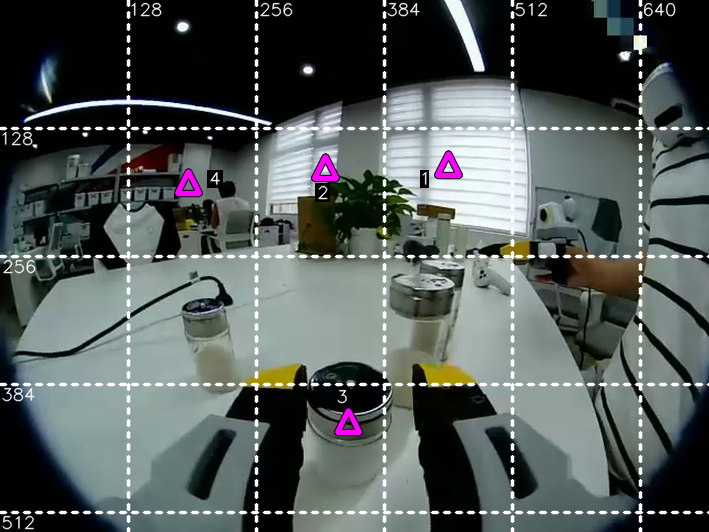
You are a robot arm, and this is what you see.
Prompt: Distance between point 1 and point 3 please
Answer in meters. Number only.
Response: 2.55

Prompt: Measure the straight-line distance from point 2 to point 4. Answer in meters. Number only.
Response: 2.98

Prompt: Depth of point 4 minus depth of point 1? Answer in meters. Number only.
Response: 1.28

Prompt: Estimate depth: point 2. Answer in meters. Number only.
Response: 3.13

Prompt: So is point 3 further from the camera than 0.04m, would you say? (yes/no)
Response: yes

